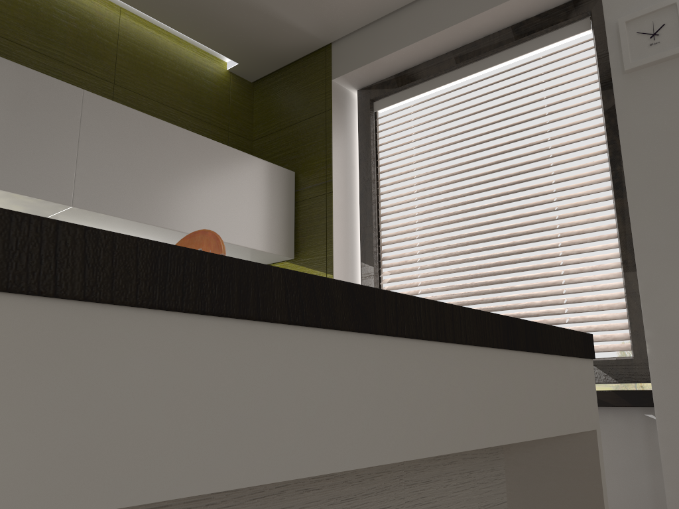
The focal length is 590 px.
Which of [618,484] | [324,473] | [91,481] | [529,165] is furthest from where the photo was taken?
[529,165]

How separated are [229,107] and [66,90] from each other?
112 cm

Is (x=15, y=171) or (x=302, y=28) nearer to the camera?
(x=15, y=171)

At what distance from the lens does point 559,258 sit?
39.7 ft

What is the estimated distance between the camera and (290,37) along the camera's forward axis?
9.17 feet

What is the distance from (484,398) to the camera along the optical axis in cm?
85

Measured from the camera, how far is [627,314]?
1955 millimetres

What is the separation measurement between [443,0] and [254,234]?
1.28 metres

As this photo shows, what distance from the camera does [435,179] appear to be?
8.41 ft

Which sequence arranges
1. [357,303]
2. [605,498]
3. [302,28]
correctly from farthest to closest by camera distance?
[302,28] → [605,498] → [357,303]

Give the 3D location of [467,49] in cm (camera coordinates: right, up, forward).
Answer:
(55, 88, 253)

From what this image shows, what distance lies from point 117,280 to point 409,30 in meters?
2.40

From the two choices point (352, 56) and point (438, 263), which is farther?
point (352, 56)

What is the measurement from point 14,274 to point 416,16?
8.10 feet

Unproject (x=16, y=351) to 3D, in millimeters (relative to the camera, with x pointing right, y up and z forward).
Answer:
(-206, -62, 376)

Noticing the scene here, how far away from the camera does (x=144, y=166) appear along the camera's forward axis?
86.8 inches

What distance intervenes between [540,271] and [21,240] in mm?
12341

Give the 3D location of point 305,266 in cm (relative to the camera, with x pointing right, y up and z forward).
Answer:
(-16, -6, 272)

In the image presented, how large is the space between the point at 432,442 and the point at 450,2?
2166 millimetres

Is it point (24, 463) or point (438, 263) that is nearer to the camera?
point (24, 463)

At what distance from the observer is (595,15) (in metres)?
2.19

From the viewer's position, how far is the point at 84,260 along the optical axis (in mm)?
415

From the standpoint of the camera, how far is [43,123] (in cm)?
193
